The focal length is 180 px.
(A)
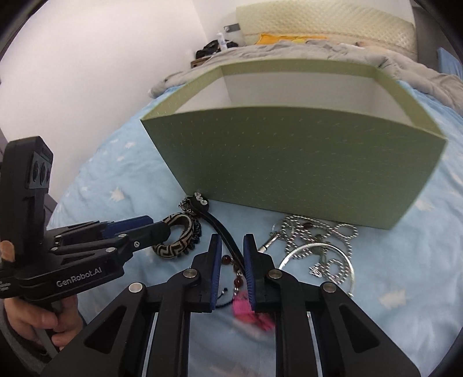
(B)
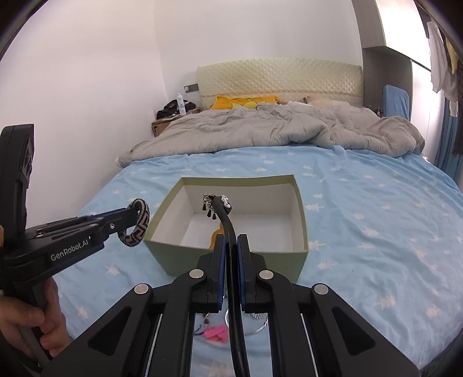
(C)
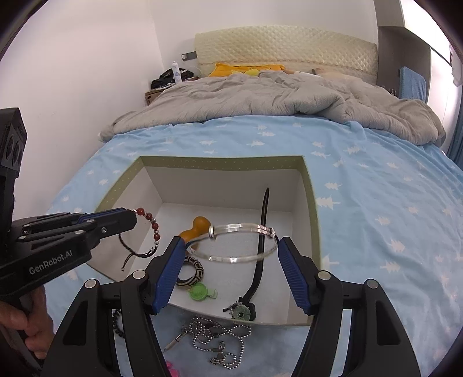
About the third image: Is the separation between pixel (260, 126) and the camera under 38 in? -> Yes
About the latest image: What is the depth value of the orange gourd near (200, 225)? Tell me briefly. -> Estimated at 9.9 in.
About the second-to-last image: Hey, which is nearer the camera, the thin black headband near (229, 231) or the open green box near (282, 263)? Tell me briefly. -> The thin black headband, I think.
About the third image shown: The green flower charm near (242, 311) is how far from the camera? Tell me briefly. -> 6.8 in or so.
